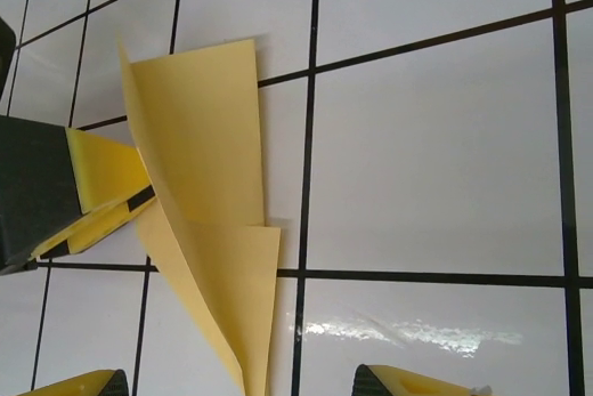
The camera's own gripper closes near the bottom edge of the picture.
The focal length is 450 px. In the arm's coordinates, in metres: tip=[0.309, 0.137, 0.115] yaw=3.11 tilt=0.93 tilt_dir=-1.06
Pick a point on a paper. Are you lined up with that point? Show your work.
Paper: pixel (192, 104)
Going straight down, the gripper lands at: (393, 374)
Gap right in the picture ≈ -0.092 m
Gap up in the picture ≈ 0.145 m
Picture right, in the arm's axes = (cos(yaw), sin(yaw)) = (cos(3.11), sin(3.11)) = (-1.000, 0.032)
Picture up, in the arm's axes = (-sin(yaw), cos(yaw)) = (-0.032, -1.000)
Move = gap right × picture right + gap up × picture up = -0.092 × (-1.000, 0.032) + 0.145 × (-0.032, -1.000) = (0.087, -0.148) m
Target = tip + move = (0.309, 0.137) + (0.087, -0.148) = (0.396, -0.011) m
Length of the move = √(0.087² + (-0.148)²) = 0.172 m
Lined up (within 0.02 m)? 0.172 ≥ 0.02, so no
